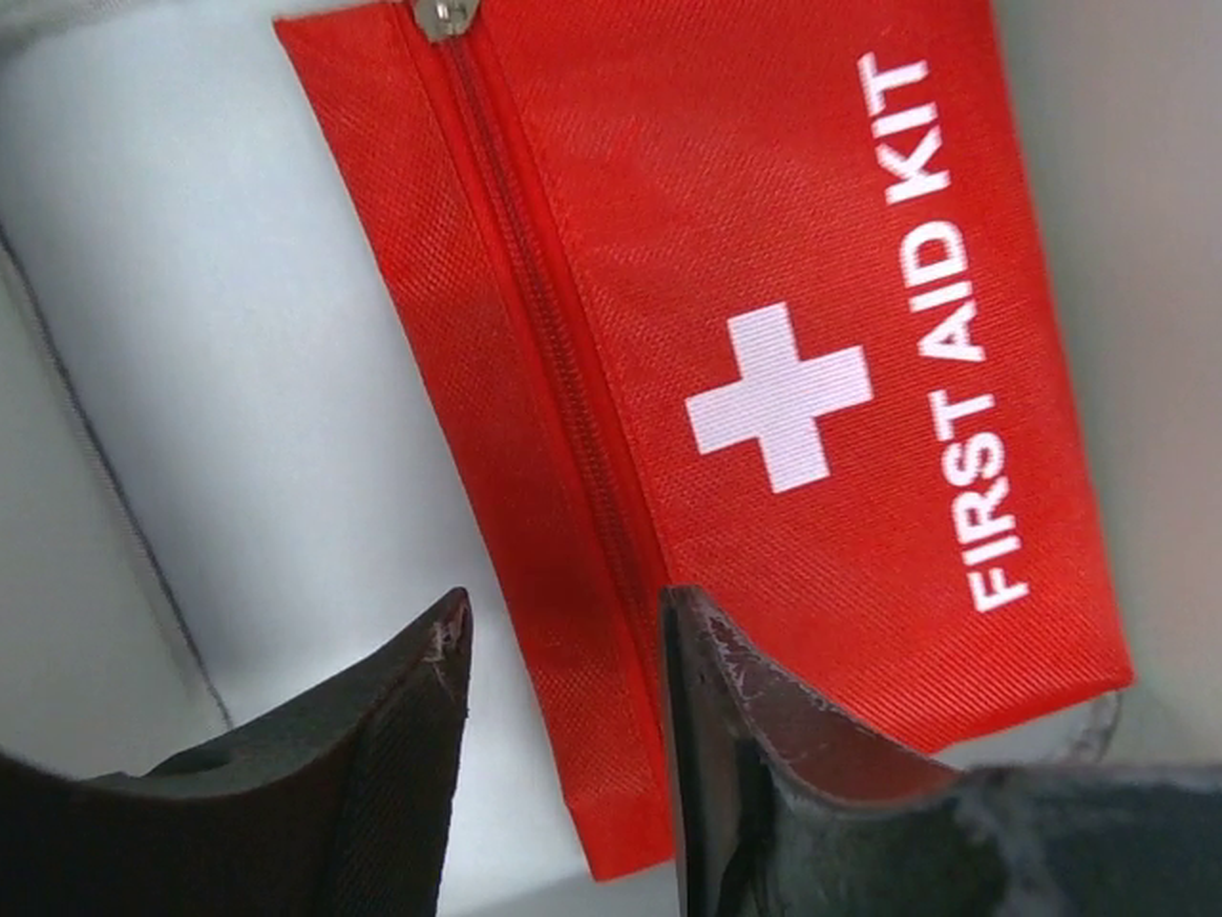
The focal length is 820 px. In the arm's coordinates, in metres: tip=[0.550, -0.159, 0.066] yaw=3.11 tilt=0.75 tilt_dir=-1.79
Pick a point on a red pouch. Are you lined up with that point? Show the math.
Red pouch: pixel (797, 383)
Where the gripper would land if lowered vertically: (568, 581)
Error right in the picture ≈ 0.044 m
Error up in the picture ≈ 0.040 m
Picture right, in the arm's axes = (cos(yaw), sin(yaw)) = (cos(3.11), sin(3.11)) = (-1.000, 0.032)
Picture up, in the arm's axes = (-sin(yaw), cos(yaw)) = (-0.032, -1.000)
Move = error right × picture right + error up × picture up = 0.044 × (-1.000, 0.032) + 0.040 × (-0.032, -1.000) = (-0.045, -0.039) m
Target = tip + move = (0.550, -0.159) + (-0.045, -0.039) = (0.505, -0.198) m
Distance to move = √((-0.045)² + (-0.039)²) = 0.060 m
Lined up (within 0.02 m)? 0.060 ≥ 0.02, so no
